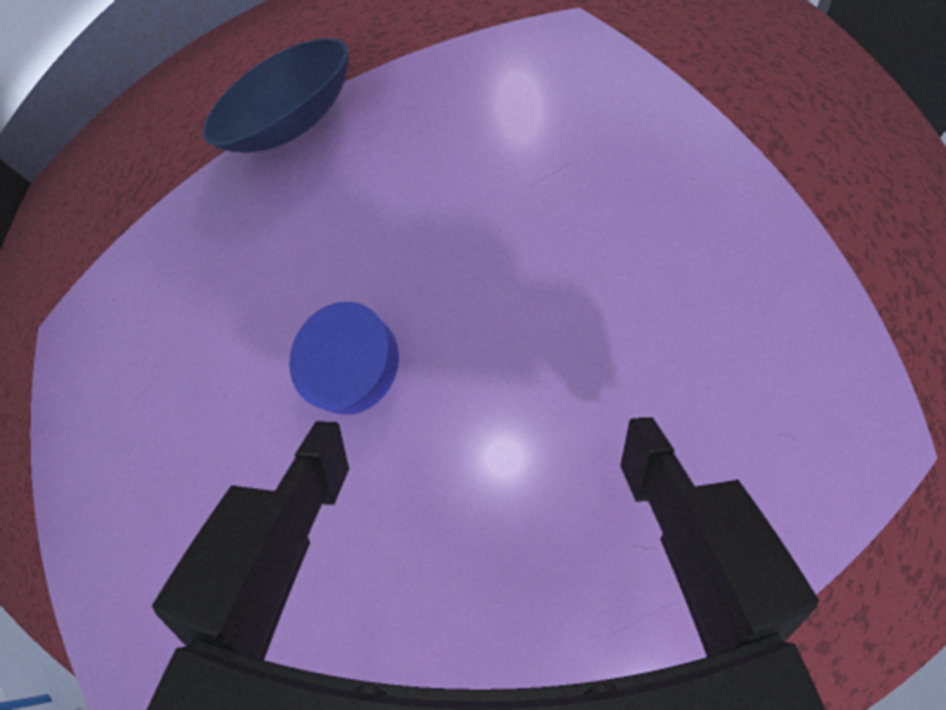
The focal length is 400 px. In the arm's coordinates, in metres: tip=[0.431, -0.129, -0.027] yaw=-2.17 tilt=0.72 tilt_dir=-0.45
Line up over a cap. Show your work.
Cap: pixel (343, 358)
Going straight down, the gripper lands at: (496, 455)
Error right in the picture ≈ -0.064 m
Error up in the picture ≈ 0.041 m
Picture right, in the arm's axes = (cos(yaw), sin(yaw)) = (cos(-2.17), sin(-2.17)) = (-0.564, -0.826)
Picture up, in the arm's axes = (-sin(yaw), cos(yaw)) = (0.826, -0.564)
Move = error right * picture right + error up * picture up = -0.064 * (-0.564, -0.826) + 0.041 * (0.826, -0.564) = (0.070, 0.030) m
Target = tip + move = (0.431, -0.129) + (0.070, 0.030) = (0.501, -0.099) m
Distance to move = sqrt(0.070^2 + 0.030^2) = 0.076 m
Lined up to begin with (within 0.02 m)? 0.076 >= 0.02, so no
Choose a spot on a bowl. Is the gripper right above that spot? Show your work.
Bowl: pixel (278, 96)
Going straight down, the gripper lands at: (496, 455)
Error right in the picture ≈ -0.174 m
Error up in the picture ≈ 0.282 m
Picture right, in the arm's axes = (cos(yaw), sin(yaw)) = (cos(-2.17), sin(-2.17)) = (-0.564, -0.826)
Picture up, in the arm's axes = (-sin(yaw), cos(yaw)) = (0.826, -0.564)
Move = error right * picture right + error up * picture up = -0.174 * (-0.564, -0.826) + 0.282 * (0.826, -0.564) = (0.331, -0.015) m
Target = tip + move = (0.431, -0.129) + (0.331, -0.015) = (0.762, -0.144) m
Distance to move = sqrt(0.331^2 + (-0.015)^2) = 0.331 m
Lined up (within 0.02 m)? 0.331 >= 0.02, so no
